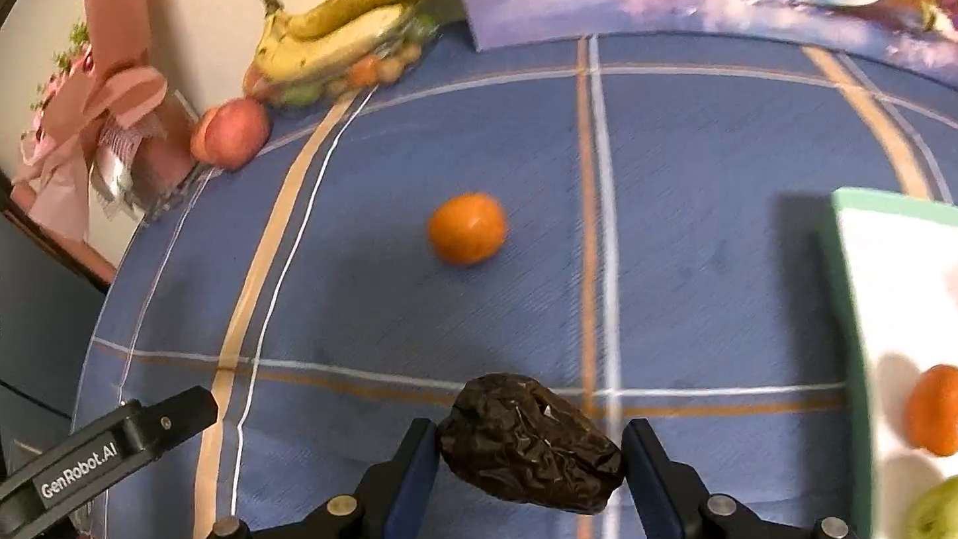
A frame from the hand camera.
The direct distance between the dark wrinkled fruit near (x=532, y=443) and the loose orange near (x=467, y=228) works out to 10.4 cm.
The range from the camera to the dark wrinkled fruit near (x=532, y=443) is 10.4 cm.
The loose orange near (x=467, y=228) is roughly 3.7 cm across.
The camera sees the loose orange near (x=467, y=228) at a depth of 17.3 cm.
